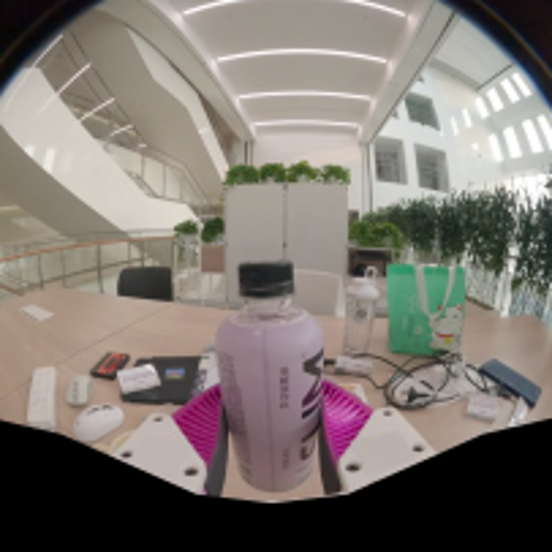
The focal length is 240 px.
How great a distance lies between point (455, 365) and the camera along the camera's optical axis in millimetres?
444

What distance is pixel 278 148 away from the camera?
261.99 inches

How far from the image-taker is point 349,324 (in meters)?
0.584

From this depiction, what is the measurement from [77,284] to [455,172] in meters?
8.468

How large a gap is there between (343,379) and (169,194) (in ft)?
18.851

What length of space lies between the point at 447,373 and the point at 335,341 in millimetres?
368

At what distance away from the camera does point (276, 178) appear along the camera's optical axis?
293.8cm

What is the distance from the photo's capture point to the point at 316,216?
2.851m

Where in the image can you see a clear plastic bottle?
[270,373]

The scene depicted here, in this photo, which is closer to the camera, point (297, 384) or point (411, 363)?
point (297, 384)

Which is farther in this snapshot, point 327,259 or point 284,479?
point 327,259

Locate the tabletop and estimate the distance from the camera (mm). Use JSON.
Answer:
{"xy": [77, 333], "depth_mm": 627}

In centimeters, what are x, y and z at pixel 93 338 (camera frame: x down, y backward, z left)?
(20.6, -61.3, 62.7)

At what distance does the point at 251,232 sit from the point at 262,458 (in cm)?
298.5

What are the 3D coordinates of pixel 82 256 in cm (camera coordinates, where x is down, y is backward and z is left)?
(-34.8, -281.6, 306.2)

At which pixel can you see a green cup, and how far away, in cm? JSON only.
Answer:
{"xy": [409, 308], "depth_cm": 57.3}

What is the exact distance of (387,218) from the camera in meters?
4.417

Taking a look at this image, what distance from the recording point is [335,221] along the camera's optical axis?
282.5 cm

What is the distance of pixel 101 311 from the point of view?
0.909 metres

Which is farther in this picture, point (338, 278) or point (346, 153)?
point (346, 153)
